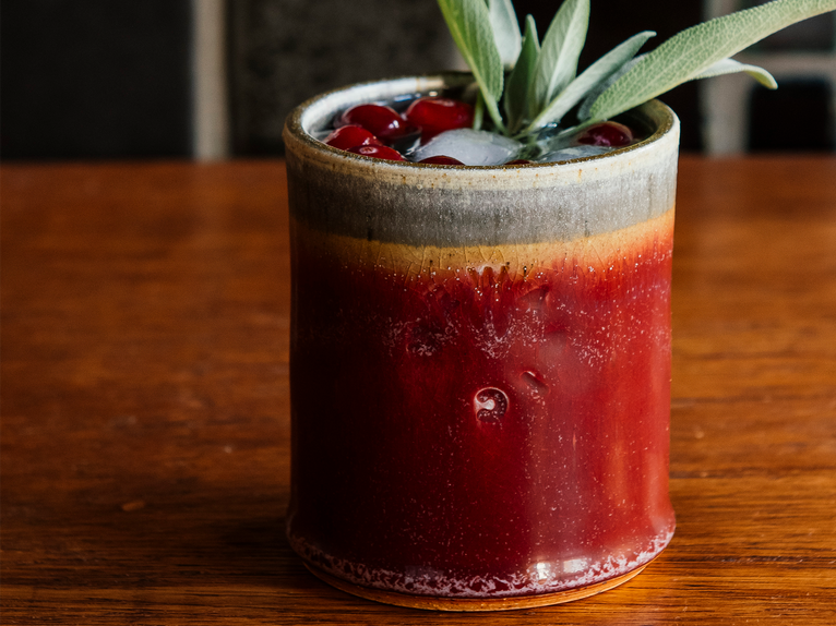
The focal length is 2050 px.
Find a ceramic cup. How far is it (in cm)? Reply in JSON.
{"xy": [480, 366], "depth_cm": 42.3}
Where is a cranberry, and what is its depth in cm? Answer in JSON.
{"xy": [378, 120], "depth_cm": 45.4}
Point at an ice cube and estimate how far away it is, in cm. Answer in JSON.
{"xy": [469, 147], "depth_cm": 44.0}
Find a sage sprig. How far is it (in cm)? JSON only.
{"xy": [554, 62], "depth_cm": 45.6}
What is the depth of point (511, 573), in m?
0.435
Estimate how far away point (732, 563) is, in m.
0.465
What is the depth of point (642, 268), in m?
0.436
